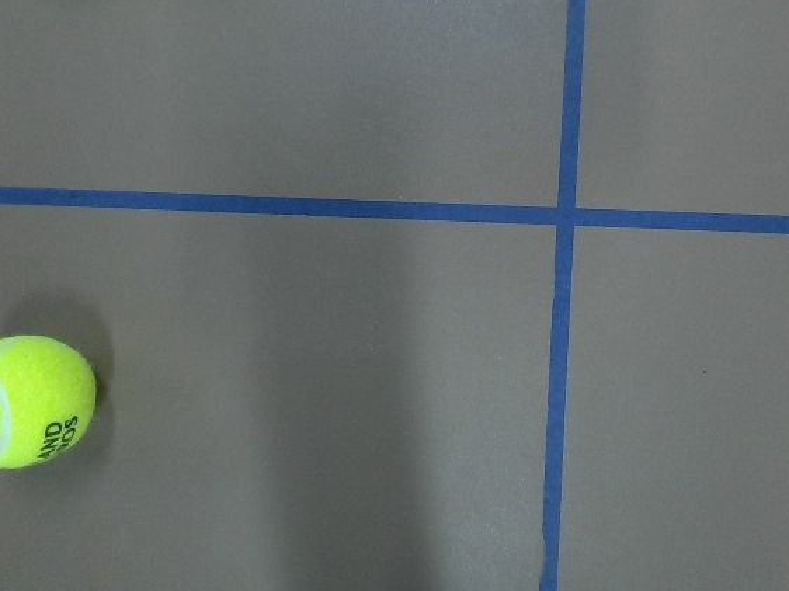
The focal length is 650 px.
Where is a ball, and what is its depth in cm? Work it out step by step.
Location: (48, 383)
Edges: (48, 337), (48, 459)
Size in pixels = 459 − 337 = 122 px
Physical size ≈ 6.3 cm
Distance = focal length × physical size / size in pixels = 650 × 6.3 / 122 = 33.6 cm
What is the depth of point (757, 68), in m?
0.359
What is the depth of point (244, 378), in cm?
37.4
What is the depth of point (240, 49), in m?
0.368
